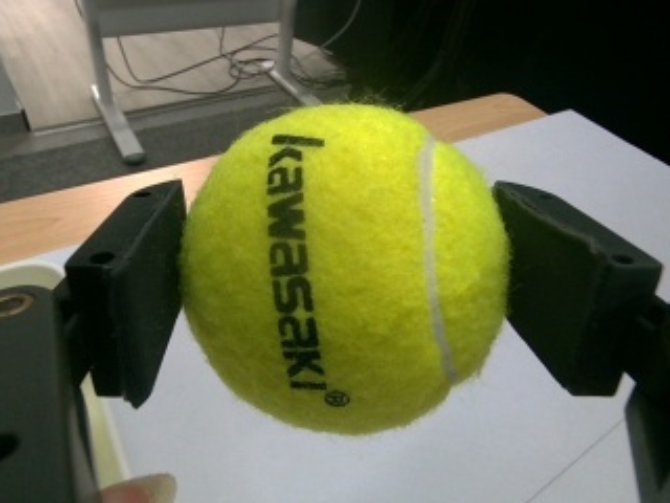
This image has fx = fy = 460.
Estimate the camera's range to the fuzzy yellow tennis ball seen at (346, 269). Answer in centimeters. 6.2 centimeters
Is the spot at pixel (53, 124) nearer to the point the photo was taken from than the spot at pixel (403, 374)? No
Which of the spot at pixel (97, 300) and the spot at pixel (564, 128) is at the front, depth-wise? The spot at pixel (97, 300)
The spot at pixel (545, 426) is how far from the camera? Answer in centimeters. 29.6 centimeters
From the spot at pixel (53, 124), how far is the fuzzy yellow tennis ball seen at (346, 269)? Answer in centimeters. 191.8 centimeters
Range to the spot at pixel (279, 242)? Answer in centimeters. 6.4 centimeters
Tell me how far it is between the spot at pixel (279, 242) and the spot at pixel (419, 225). Answer in centimeters. 2.0 centimeters
